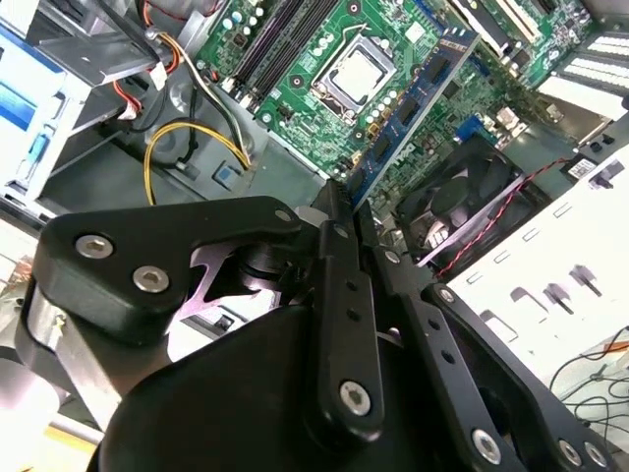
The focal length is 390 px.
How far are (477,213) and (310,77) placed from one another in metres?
0.190

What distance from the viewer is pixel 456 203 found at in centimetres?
28.0

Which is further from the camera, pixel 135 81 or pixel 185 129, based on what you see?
pixel 185 129

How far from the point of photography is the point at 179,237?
0.086 meters

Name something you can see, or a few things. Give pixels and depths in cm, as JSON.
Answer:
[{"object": "case fan", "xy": [462, 192], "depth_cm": 28.3}, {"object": "motherboard", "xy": [324, 109], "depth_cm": 35.7}]

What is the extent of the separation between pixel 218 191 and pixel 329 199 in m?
0.285

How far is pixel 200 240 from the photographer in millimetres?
88

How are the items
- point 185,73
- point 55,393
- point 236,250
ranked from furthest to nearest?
1. point 55,393
2. point 185,73
3. point 236,250

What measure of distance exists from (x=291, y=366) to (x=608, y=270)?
20.49 inches

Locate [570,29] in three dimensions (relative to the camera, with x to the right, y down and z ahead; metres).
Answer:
(0.212, -0.169, 0.318)

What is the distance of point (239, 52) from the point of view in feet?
1.092

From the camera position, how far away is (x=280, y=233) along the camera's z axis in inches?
4.15

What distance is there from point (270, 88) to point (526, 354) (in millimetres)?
480

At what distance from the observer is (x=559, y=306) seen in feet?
1.536

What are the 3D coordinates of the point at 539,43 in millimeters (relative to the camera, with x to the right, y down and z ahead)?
(190, -160, 324)

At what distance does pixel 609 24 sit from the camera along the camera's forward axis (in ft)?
0.993

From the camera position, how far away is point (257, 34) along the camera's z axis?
318 millimetres

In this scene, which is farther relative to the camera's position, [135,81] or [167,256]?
[135,81]
